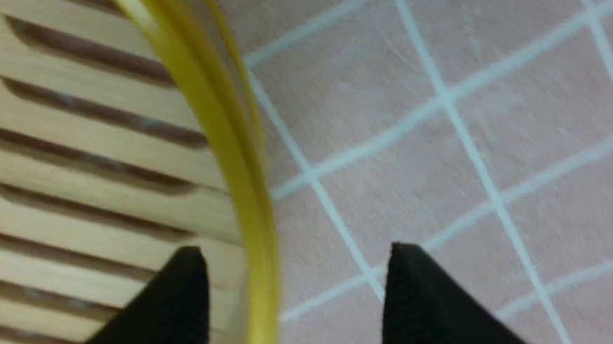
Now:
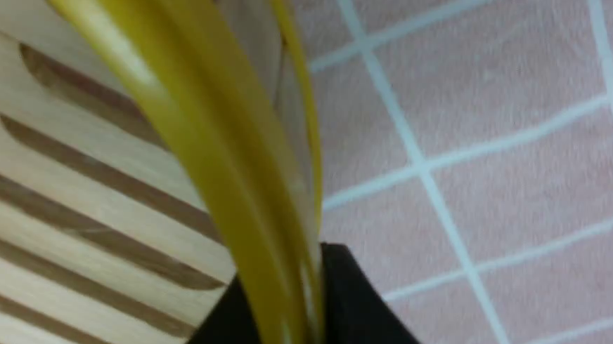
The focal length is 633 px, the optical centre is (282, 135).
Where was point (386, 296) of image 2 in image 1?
[301, 306]
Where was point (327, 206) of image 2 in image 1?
hidden
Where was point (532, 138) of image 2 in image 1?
[389, 140]
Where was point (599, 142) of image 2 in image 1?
[443, 138]
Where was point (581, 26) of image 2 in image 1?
[403, 40]
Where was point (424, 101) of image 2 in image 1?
[295, 113]
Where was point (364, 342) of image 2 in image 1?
on the gripper
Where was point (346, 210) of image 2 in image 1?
hidden
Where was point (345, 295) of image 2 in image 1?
on the gripper
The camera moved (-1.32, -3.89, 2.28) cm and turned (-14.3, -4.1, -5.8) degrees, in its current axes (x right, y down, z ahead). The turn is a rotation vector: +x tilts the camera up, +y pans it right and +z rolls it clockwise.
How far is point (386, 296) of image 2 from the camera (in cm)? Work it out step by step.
In image 1: (301, 306)
Lens distortion: small
Without the rotation = (301, 306) rotated by (14.3, 4.1, 5.8) degrees = (336, 148)
Shift in y = 148 - 296 = -148 px
Pixels from centre = 148 - 135 = 13 px
Depth = (focal length · move down - pixels from centre · move ahead) / shift = (633 · (-3.89) - 13 · 2.28) / (-148) = (-2462.37 - 29.64) / (-148) = -2492.01 / (-148) = 16.8 cm
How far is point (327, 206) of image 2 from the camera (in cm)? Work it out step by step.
In image 1: hidden, so can't triangulate
Estimated depth ≈ 15.4 cm
